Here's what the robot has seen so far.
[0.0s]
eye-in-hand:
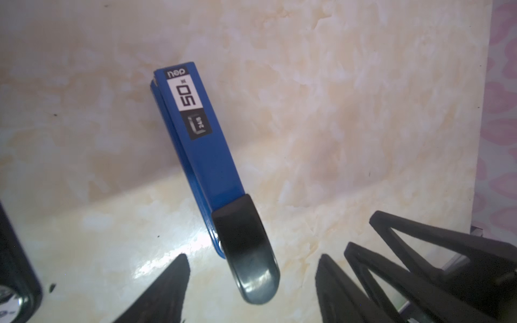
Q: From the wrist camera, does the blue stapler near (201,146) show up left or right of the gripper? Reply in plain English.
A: Left for the blue stapler near (201,146).
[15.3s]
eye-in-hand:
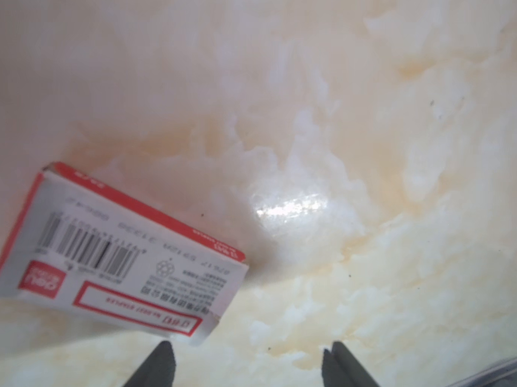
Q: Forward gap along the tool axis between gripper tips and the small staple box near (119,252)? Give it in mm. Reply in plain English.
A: That'd be 6mm.
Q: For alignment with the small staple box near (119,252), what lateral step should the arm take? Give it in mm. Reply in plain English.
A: 40mm to the left, roughly.
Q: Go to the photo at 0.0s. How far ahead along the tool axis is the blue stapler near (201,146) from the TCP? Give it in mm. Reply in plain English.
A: Close to 34mm.
